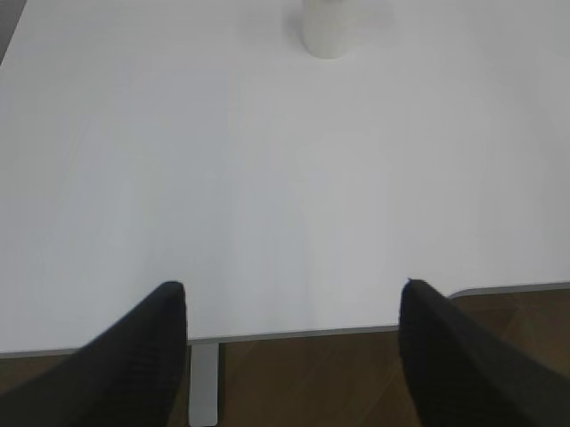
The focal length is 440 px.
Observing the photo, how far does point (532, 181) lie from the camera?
0.41 metres

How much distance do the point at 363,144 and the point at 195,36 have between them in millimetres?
248

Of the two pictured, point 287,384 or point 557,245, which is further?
point 287,384

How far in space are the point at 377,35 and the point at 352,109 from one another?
0.12 metres

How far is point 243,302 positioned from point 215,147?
0.16 m

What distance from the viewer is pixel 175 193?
1.348ft

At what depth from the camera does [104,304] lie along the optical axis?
1.177 feet

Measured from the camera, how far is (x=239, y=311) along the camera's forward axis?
0.35 m

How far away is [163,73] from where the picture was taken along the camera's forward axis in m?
0.49

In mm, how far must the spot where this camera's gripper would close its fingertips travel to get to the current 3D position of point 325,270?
251

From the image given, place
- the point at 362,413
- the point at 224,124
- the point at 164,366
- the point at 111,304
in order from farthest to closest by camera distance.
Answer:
1. the point at 362,413
2. the point at 224,124
3. the point at 111,304
4. the point at 164,366

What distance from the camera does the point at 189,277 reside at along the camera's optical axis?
0.37m

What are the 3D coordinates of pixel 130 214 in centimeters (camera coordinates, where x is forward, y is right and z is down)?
(40.0, -14.1, 1.4)

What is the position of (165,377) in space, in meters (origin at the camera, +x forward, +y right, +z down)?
(0.103, -0.028, 0.042)

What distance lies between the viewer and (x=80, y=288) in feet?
1.20

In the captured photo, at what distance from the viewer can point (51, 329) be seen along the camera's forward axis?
0.35 metres

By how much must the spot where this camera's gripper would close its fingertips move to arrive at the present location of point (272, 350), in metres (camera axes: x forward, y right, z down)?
(0.937, -0.033, 0.332)

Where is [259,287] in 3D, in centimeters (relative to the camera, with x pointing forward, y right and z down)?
(36.2, -2.1, 7.4)

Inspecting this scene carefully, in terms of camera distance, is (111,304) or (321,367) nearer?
(111,304)

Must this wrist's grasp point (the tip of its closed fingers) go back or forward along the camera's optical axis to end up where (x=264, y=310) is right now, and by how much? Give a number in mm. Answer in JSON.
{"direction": "forward", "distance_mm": 232}

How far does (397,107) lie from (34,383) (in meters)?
0.43

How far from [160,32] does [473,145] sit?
1.233ft

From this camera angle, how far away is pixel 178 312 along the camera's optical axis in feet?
0.36

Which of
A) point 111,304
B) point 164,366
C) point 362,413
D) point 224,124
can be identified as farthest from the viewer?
point 362,413

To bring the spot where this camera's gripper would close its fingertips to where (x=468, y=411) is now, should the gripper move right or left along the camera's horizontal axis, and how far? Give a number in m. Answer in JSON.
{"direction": "right", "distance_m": 0.030}

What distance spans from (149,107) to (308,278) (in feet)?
0.83

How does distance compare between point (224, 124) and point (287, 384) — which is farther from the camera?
point (287, 384)
